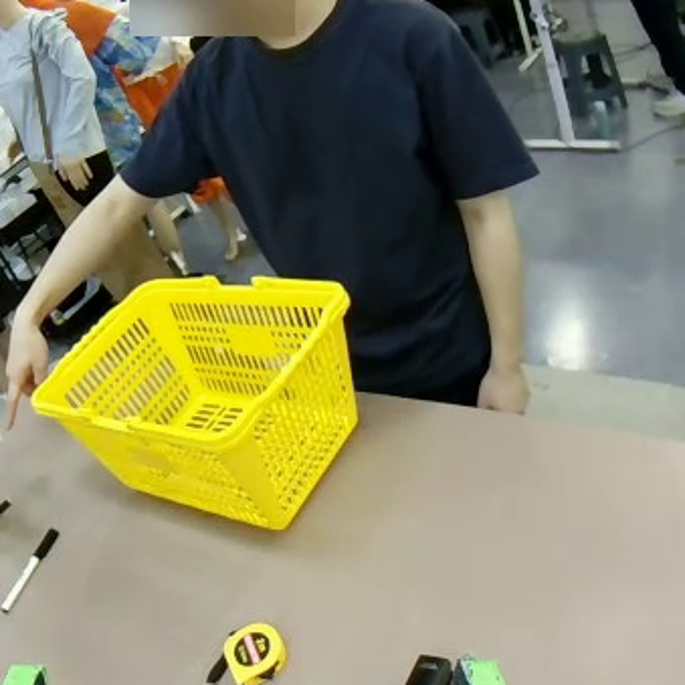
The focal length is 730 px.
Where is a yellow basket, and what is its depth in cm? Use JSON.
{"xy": [209, 393], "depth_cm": 106.0}
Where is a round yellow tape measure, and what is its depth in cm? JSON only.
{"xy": [253, 655], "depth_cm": 70.4}
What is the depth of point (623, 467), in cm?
69.8
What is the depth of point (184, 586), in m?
0.831
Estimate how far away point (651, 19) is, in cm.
261.1
